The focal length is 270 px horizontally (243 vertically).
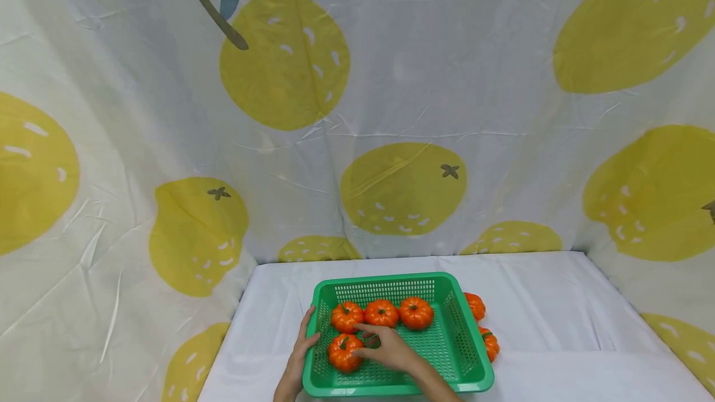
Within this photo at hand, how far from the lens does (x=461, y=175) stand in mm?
651

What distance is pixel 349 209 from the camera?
71.2 cm

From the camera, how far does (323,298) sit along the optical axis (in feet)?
2.128

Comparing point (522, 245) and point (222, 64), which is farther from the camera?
point (522, 245)

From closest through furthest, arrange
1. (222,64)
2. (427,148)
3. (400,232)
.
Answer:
(222,64) < (427,148) < (400,232)

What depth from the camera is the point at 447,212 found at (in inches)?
28.41

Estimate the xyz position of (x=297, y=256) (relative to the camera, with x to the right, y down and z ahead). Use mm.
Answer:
(-194, 198, 854)

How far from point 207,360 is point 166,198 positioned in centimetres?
43.1

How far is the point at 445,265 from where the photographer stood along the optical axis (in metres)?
0.797

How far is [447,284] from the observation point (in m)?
0.629

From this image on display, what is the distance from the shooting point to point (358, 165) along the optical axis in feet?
2.058

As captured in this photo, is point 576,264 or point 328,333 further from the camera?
point 576,264

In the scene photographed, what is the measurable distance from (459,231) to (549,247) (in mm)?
269

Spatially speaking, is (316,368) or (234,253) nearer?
(316,368)

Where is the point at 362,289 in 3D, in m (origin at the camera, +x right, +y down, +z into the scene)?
(0.012, 0.271, 0.732)

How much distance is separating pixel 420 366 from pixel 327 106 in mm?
560

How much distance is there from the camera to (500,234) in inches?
29.82

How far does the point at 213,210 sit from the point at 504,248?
0.826 m

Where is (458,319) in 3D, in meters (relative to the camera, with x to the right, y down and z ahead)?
(0.220, 0.289, 0.587)

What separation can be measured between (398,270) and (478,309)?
0.799 feet

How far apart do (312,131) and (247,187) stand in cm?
24.7

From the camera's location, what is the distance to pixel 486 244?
2.588 feet

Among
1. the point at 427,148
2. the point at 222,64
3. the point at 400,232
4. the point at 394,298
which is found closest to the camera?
the point at 222,64
